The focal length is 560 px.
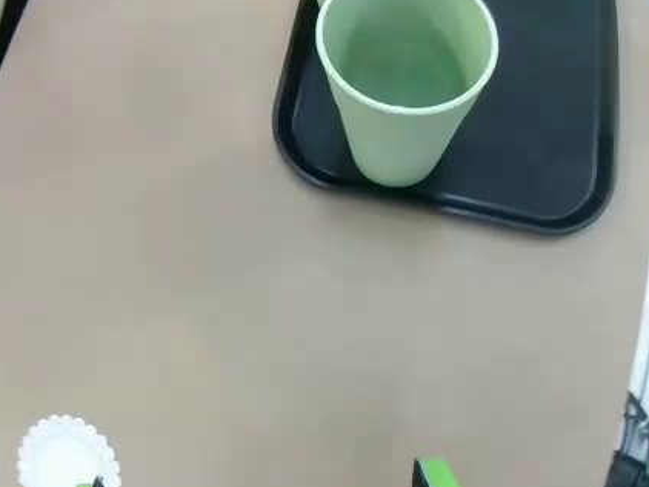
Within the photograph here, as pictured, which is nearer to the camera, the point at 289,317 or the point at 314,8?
the point at 289,317

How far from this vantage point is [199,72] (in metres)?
0.437

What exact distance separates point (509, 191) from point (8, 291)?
40.8cm

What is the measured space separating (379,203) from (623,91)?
232 millimetres

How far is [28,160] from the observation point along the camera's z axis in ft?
1.426

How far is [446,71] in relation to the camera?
33.6cm

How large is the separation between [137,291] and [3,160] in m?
0.185

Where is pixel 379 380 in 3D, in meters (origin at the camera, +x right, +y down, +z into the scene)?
(0.039, 0.096, 0.384)

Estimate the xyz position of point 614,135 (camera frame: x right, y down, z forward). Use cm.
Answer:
(23.2, -8.9, 40.0)

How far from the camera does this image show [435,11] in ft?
0.947

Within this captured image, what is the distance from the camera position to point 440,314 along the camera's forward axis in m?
0.389

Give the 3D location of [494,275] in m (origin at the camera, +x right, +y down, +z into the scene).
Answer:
(0.124, 0.022, 0.392)

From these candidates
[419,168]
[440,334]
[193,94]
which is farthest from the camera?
[193,94]

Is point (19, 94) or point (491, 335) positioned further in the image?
point (19, 94)

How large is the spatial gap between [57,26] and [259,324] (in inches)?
13.47

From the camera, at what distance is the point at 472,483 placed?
0.366 meters

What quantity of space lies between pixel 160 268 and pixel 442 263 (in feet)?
0.685

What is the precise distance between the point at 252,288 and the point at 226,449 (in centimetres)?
12.0

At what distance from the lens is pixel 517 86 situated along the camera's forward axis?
41.2 centimetres

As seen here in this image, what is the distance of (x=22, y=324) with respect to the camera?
40.7 cm

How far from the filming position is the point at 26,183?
43.1 centimetres

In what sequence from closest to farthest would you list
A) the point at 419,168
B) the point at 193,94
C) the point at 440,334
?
the point at 419,168
the point at 440,334
the point at 193,94

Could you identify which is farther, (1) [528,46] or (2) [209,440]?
(1) [528,46]
